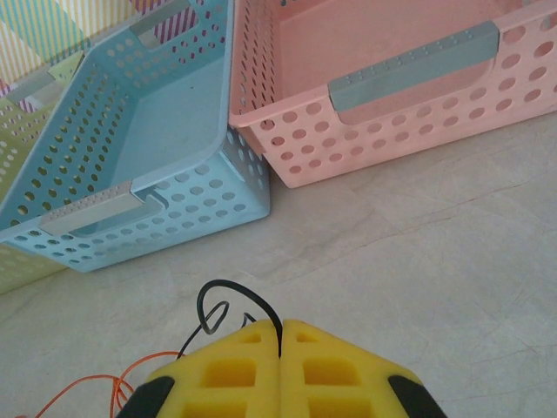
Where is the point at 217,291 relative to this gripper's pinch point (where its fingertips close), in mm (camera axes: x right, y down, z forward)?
(-42, 22, 150)

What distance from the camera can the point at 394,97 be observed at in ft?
0.625

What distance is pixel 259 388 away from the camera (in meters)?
0.060

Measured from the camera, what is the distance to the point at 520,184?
0.193 m

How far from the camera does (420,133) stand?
215 mm

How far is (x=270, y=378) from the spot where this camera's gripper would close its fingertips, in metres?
0.030

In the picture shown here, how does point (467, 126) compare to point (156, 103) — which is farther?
point (156, 103)

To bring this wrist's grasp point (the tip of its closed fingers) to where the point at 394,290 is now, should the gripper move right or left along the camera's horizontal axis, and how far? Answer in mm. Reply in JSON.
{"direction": "right", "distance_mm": 66}

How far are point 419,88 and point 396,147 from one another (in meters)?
0.047

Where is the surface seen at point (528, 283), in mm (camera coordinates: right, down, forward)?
(124, 36, 166)

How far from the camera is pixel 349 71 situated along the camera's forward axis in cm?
31.0

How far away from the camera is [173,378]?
6.4cm

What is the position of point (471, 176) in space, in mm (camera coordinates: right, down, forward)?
(121, -21, 208)

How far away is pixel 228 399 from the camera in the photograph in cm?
5.9

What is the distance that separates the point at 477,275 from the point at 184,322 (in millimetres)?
186

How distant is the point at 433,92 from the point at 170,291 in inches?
8.81

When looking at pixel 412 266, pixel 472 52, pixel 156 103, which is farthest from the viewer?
pixel 156 103

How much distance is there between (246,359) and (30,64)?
2.018 ft

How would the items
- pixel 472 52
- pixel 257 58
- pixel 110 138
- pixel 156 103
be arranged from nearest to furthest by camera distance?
pixel 472 52, pixel 257 58, pixel 110 138, pixel 156 103

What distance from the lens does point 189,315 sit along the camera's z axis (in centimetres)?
24.1

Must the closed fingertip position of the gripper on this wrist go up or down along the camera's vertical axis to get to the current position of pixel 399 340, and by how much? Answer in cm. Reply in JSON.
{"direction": "down", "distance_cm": 3.2}

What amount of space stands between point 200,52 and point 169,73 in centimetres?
5.3

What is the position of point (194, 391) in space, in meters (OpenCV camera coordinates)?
(-0.014, 0.032, 0.060)

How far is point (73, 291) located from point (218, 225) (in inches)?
6.43

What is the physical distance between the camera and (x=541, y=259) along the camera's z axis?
16.9 cm

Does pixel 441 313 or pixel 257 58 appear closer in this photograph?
pixel 441 313

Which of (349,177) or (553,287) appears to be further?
(349,177)
